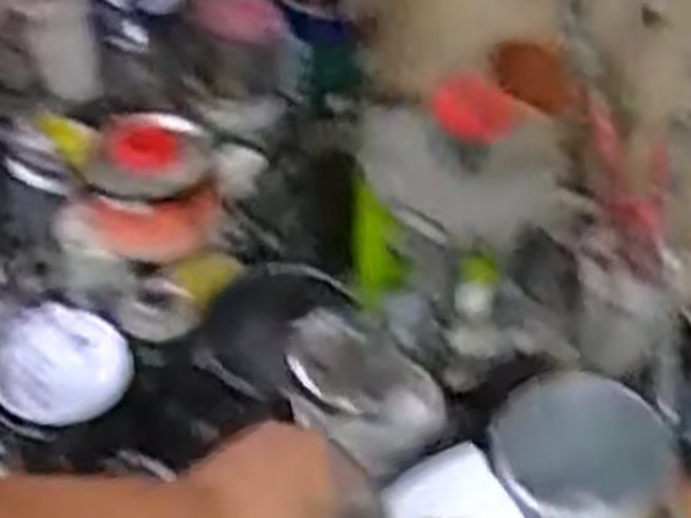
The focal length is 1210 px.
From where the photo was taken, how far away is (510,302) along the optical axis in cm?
105.7

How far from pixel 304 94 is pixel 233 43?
0.363 feet

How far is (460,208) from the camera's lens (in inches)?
28.86

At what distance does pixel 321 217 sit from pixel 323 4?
0.19 m

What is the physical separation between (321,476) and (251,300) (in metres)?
0.31

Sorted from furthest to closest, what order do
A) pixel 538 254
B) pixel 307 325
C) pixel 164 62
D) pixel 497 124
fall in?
pixel 538 254 > pixel 164 62 > pixel 307 325 > pixel 497 124

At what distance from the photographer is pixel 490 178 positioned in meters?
0.72

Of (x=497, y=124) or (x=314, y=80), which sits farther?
(x=314, y=80)

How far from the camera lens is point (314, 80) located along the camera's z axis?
1143mm

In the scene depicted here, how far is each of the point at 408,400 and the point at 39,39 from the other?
21.21 inches

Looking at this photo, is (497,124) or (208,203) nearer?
(497,124)

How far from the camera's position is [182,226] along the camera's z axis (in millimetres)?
920

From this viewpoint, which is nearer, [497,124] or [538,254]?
[497,124]

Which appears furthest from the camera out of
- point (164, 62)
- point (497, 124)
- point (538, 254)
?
point (538, 254)

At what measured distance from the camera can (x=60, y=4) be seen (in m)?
1.12

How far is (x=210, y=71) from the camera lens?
3.409ft

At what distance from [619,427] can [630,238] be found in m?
0.17

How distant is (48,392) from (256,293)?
0.618ft

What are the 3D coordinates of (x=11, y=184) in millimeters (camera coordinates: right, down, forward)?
(-276, -62, 1013)

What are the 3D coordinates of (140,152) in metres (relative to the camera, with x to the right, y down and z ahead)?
(-0.156, -0.081, 0.929)

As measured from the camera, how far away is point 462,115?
71.4cm

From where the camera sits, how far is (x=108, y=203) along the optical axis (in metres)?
0.94

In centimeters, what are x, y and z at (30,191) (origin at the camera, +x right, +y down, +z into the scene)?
(-26.2, -5.6, 101.7)
